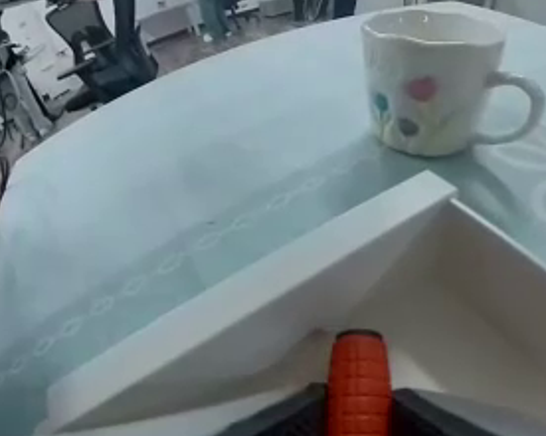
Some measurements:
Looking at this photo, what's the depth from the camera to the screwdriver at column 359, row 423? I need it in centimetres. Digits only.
8.8
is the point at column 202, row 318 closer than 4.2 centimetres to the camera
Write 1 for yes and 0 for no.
0
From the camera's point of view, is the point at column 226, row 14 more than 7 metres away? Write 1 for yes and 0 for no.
0
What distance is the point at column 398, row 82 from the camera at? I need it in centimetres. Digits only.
17.3
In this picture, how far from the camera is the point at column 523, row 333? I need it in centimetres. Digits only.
9.1
